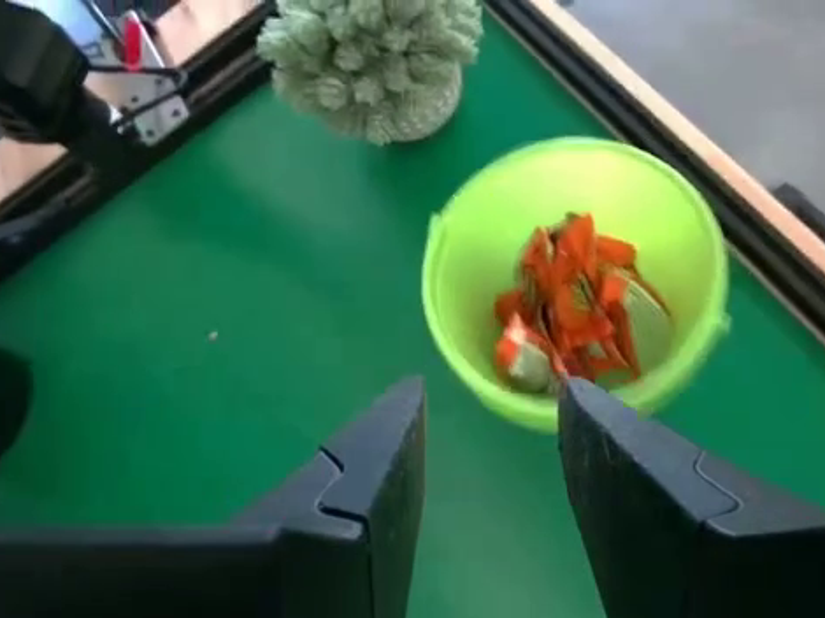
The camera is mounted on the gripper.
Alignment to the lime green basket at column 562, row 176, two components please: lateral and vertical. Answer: Right by 5.4 cm, then up by 1.4 cm.
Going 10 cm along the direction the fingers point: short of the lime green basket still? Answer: Yes.
